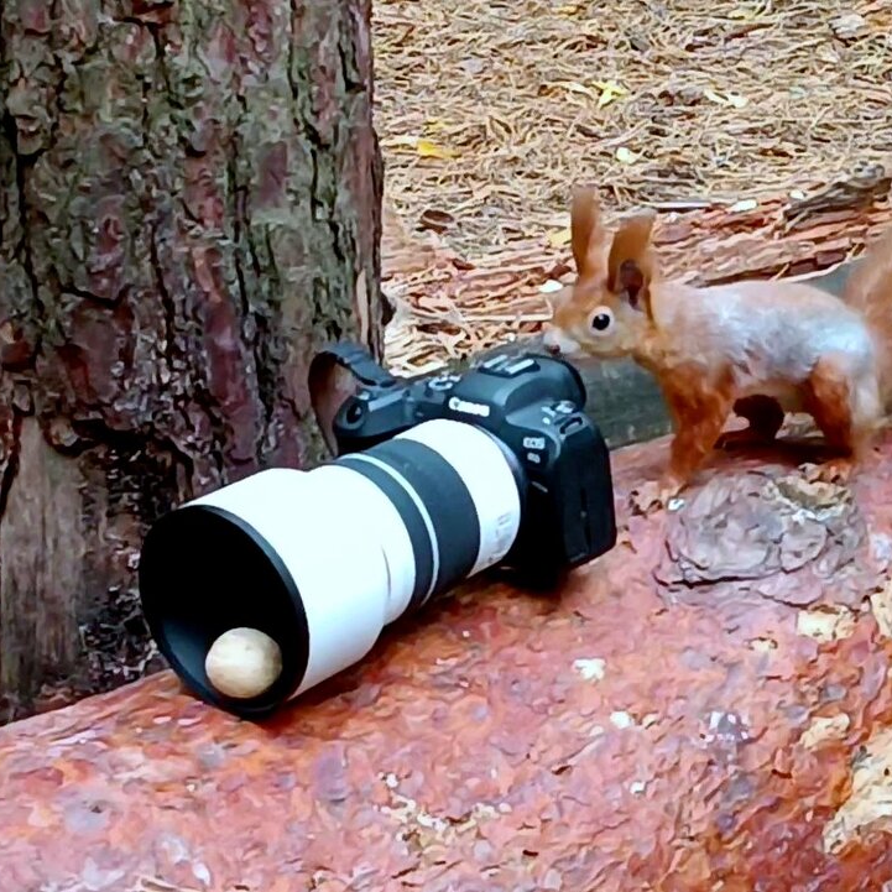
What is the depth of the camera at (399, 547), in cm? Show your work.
Edges: (142, 608), (586, 393)
Actual span ≈ 38.0 cm
Span in the image = √((586 - 142)² + (608 - 393)²) = 493 px
Focal length ≈ 1800 px
Distance from the camera = focal length × actual span / span in the image = 1800 × 38.0 / 493 = 138.7 cm
